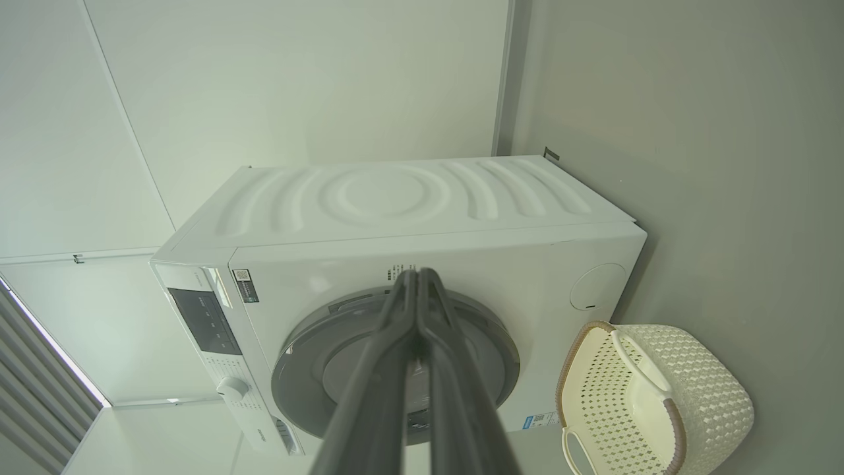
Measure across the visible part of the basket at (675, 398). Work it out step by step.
Actual span ≈ 30.0 cm
Edge pixels: (556, 398), (749, 398)
Span in the image = 749 − 556 = 193 px
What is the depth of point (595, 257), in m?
0.541
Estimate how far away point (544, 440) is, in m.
1.029
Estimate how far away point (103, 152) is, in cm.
92.9
